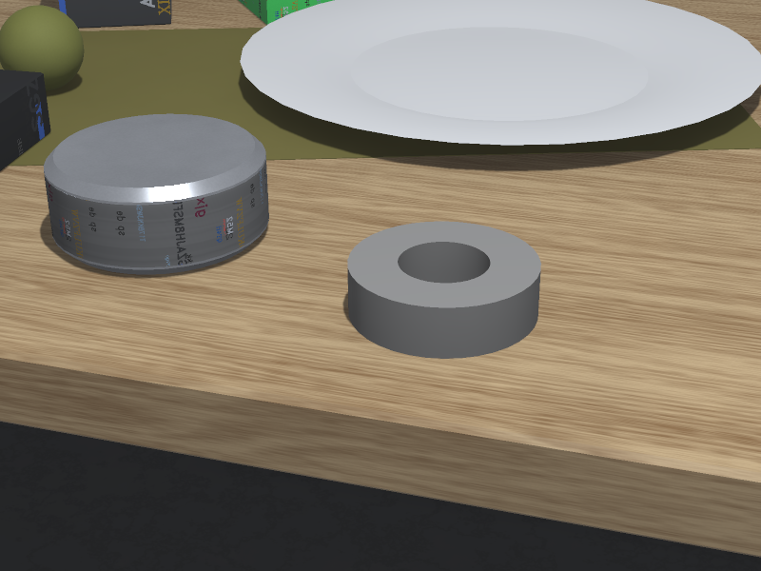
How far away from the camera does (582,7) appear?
0.759m

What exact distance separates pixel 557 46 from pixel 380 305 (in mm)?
334

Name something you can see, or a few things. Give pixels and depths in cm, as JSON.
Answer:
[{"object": "ball", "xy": [42, 45], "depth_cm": 64.0}]

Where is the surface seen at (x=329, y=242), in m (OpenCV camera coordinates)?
(-0.020, -0.017, 0.507)

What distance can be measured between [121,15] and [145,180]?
325 mm

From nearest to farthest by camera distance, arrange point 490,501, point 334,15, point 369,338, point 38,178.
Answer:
point 490,501 < point 369,338 < point 38,178 < point 334,15

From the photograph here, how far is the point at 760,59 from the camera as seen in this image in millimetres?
661

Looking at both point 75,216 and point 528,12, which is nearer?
point 75,216

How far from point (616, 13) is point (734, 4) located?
0.341 ft

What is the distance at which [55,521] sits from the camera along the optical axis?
177.3 cm

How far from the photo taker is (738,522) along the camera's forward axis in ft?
1.240

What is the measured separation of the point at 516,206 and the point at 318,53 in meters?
0.198

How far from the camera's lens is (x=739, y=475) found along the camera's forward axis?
37.2 centimetres

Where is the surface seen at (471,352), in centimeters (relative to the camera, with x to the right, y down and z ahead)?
(3.0, 2.2, 42.8)

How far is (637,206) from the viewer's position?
1.755 ft

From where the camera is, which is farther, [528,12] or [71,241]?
[528,12]

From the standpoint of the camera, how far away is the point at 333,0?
777mm

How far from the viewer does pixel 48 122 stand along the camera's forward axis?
0.609 metres
